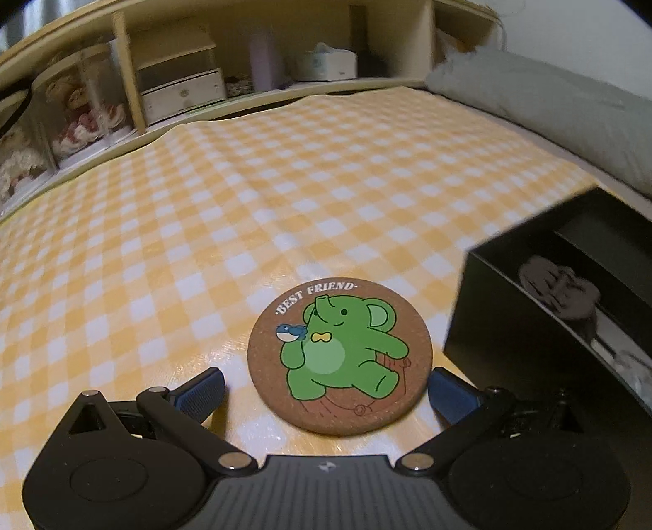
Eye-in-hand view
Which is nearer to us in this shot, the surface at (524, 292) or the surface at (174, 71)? the surface at (524, 292)
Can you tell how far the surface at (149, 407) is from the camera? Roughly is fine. roughly 3 in
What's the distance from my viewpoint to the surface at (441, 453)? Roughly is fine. roughly 2 in
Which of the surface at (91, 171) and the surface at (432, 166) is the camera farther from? the surface at (91, 171)
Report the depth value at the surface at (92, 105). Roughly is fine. roughly 15 in
